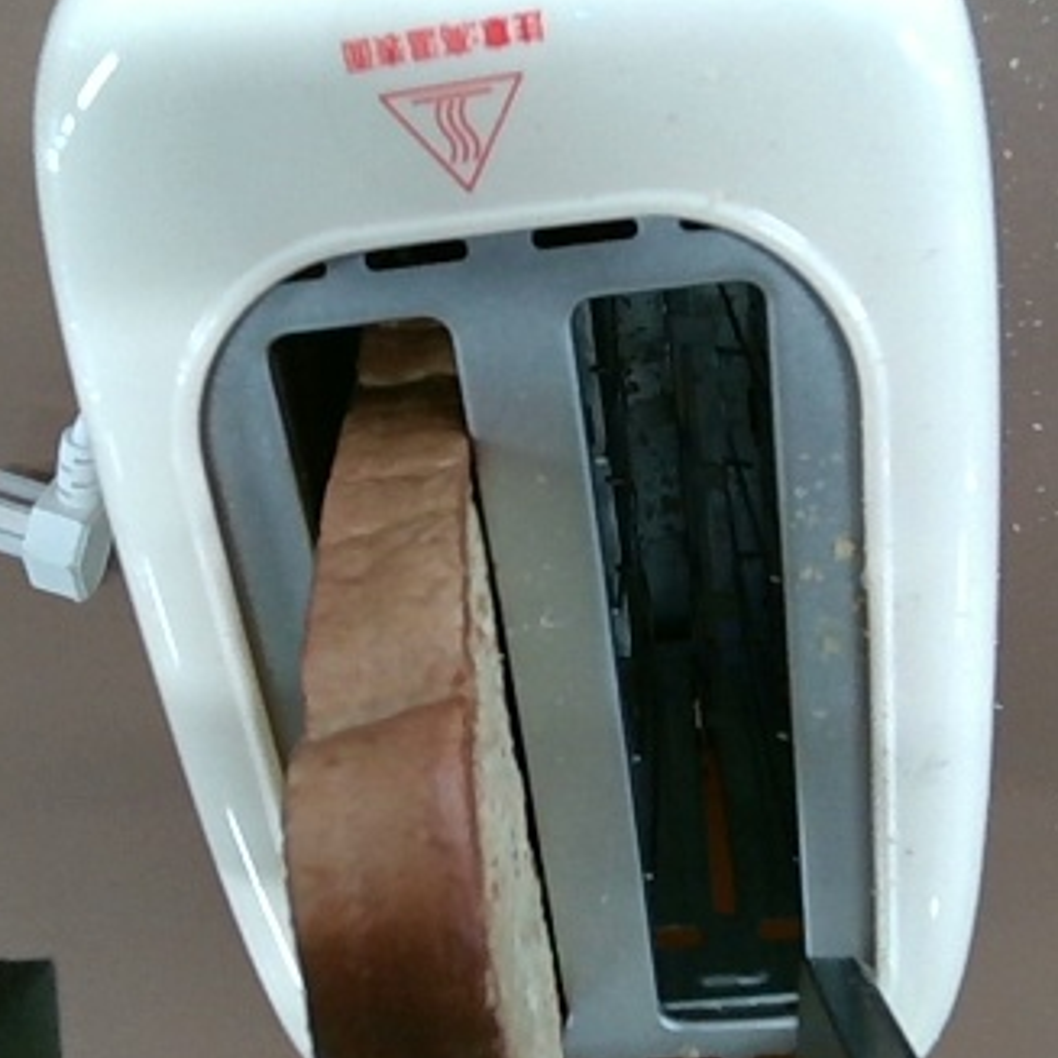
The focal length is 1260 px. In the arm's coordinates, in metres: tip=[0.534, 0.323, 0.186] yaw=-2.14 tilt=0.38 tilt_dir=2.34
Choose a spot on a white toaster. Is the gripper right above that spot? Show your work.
White toaster: pixel (503, 111)
Where the gripper would land: (433, 985)
Error right in the image: about 0.008 m
Error up in the image: about 0.106 m
Image right, in the arm's axes = (cos(yaw), sin(yaw)) = (cos(-2.14), sin(-2.14)) = (-0.539, -0.842)
Image up, in the arm's axes = (-sin(yaw), cos(yaw)) = (0.842, -0.539)
Move = error right * image right + error up * image up = 0.008 * (-0.539, -0.842) + 0.106 * (0.842, -0.539) = (0.085, -0.064) m
Goal = tip + move = (0.534, 0.323) + (0.085, -0.064) = (0.619, 0.259) m
Distance to move = sqrt(0.085^2 + (-0.064)^2) = 0.106 m
Lined up (within 0.02 m)? 0.106 >= 0.02, so no
